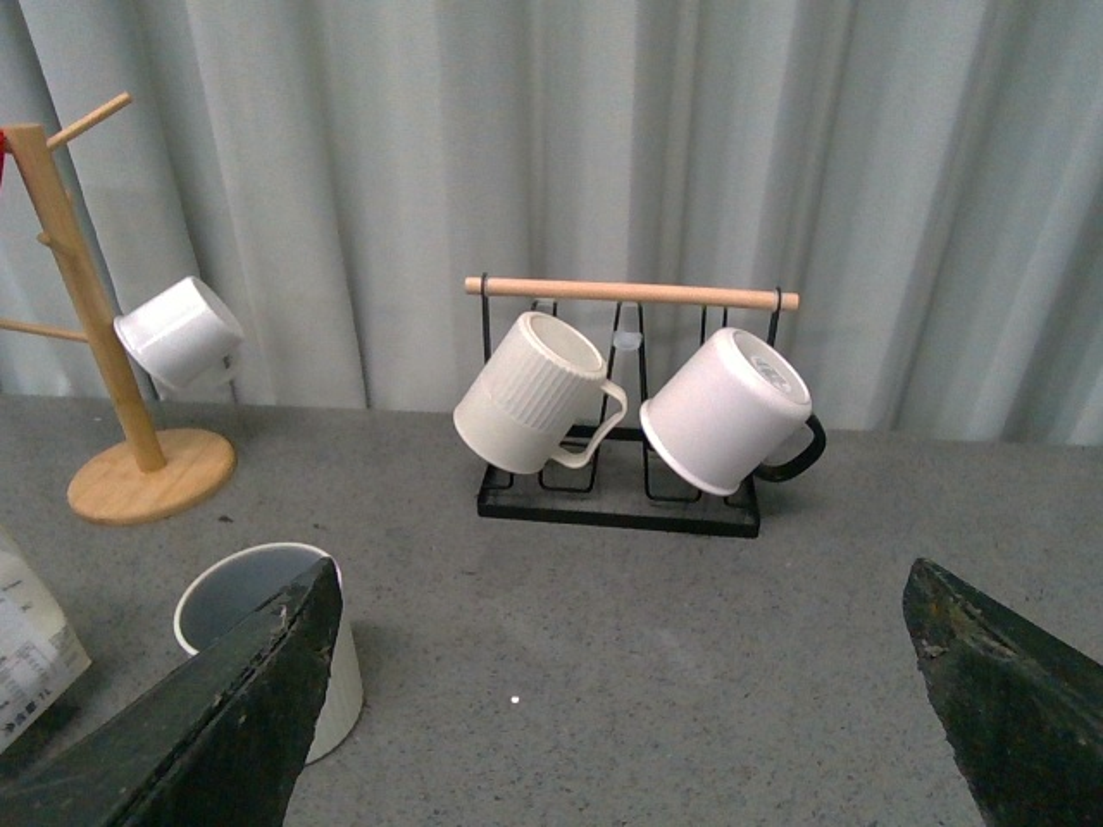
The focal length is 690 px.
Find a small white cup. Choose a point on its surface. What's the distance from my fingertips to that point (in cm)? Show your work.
Where the fingertips would meet: at (606, 576), depth ≈ 10.0 cm
Small white cup: at (181, 335), depth ≈ 52.9 cm
Forward = object depth − fingertip depth = 52.9 − 10.0 = 42.9 cm
Right of the fingertips ≈ -29.5 cm
Down from the fingertips ≈ -9.0 cm
Distance = √(forward² + right² + down²) = √(42.9² + (-29.5)² + (-9.0)²) = 52.8 cm
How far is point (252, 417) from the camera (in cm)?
70.2
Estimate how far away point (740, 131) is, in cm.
56.9
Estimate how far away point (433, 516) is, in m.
0.562
